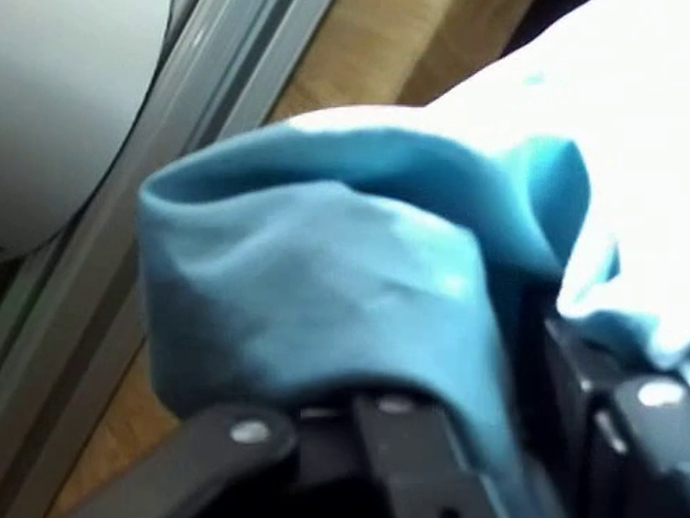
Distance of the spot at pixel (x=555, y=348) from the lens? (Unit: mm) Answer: Approx. 152mm
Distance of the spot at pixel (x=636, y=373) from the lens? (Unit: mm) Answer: Approx. 145mm
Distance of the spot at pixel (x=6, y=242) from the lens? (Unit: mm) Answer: Approx. 355mm
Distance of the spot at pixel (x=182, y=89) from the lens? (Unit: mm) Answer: Approx. 333mm
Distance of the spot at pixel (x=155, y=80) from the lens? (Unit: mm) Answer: Approx. 341mm
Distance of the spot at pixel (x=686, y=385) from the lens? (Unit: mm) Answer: Approx. 135mm
